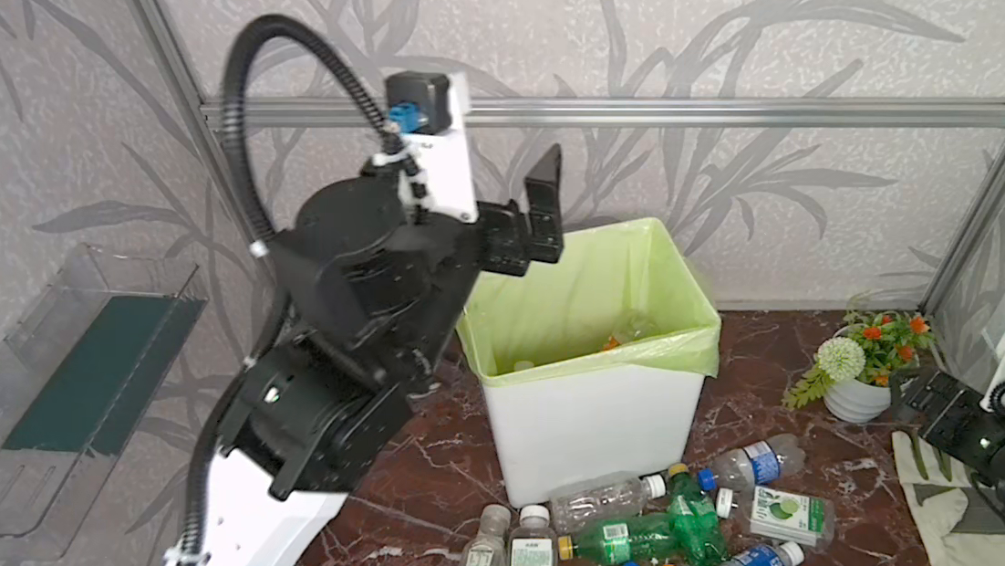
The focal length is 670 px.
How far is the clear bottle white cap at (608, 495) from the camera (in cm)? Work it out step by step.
Physical span ≈ 17.5 cm
Edges: (550, 513), (667, 477)
Span in the image = sqrt((667 - 550)^2 + (513 - 477)^2) = 122 px
Depth = focal length * physical span / span in the image = 670 * 17.5 / 122 = 96.1 cm
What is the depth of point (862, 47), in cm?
92.7
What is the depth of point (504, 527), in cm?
94.0
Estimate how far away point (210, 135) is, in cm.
97.4
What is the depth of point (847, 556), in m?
0.94
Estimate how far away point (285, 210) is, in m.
1.11
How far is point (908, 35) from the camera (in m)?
0.92
